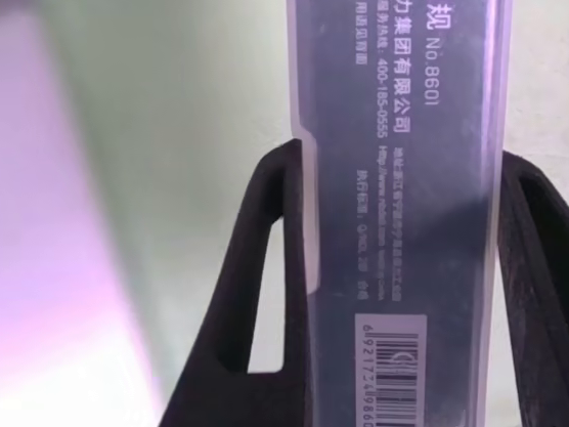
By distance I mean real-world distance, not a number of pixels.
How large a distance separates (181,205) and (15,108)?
0.254 feet

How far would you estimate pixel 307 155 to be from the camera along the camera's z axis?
0.485ft

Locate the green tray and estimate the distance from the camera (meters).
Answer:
(176,24), 0.264 meters

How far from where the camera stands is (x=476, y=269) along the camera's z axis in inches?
5.93

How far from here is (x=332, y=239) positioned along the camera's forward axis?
0.502 feet

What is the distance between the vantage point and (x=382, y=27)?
0.14 metres

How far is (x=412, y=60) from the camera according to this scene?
137 millimetres

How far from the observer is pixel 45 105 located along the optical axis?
0.27 meters

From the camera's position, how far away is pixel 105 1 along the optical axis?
266mm

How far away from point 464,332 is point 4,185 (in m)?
0.20

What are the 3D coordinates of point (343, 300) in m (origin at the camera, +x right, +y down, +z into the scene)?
(0.014, 0.021, 0.157)

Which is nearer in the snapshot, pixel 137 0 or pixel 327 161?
pixel 327 161

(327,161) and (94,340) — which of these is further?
(94,340)

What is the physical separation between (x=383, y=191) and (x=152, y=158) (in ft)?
0.47

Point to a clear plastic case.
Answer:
(401, 126)

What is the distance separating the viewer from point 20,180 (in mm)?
278

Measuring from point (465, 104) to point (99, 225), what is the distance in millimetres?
180

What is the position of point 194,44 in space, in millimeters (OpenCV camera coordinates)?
(-35, -67, 264)
